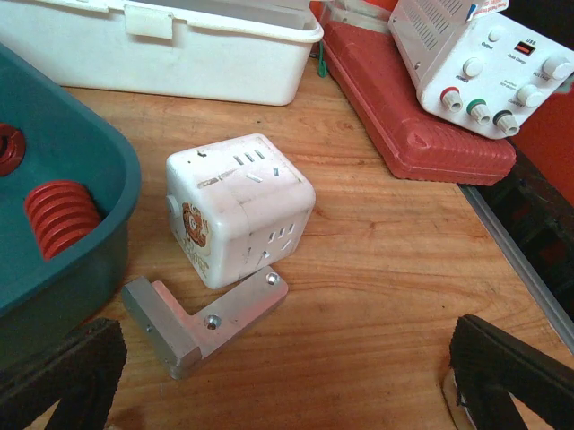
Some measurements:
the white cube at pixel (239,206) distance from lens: 15.5 cm.
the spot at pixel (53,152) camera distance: 19.1 cm.
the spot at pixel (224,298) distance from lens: 17.5 cm.
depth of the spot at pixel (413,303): 21.0 cm.
